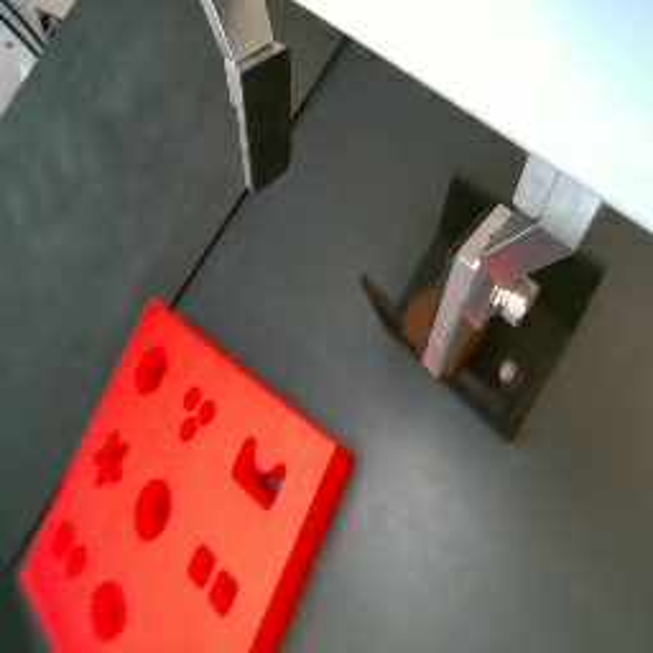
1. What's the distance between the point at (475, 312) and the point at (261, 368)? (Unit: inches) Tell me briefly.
approx 11.6 inches
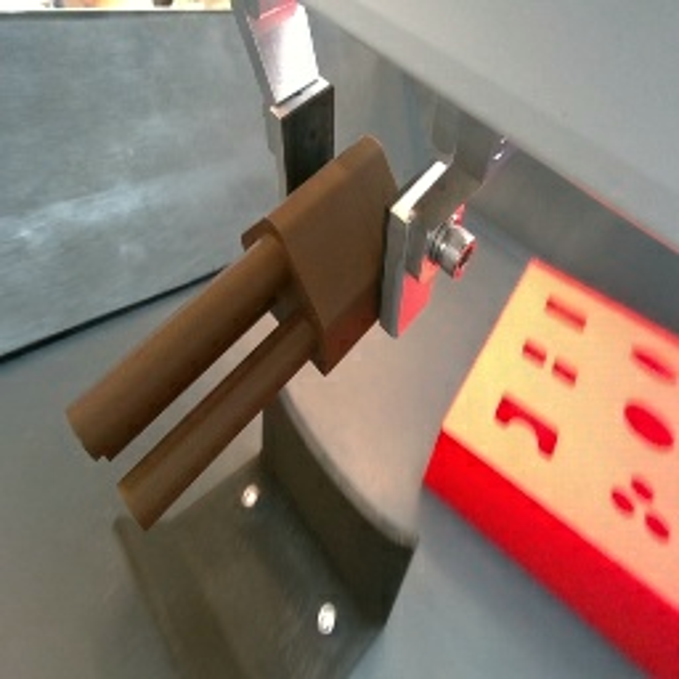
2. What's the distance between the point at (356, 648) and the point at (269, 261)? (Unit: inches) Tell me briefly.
approx 7.4 inches
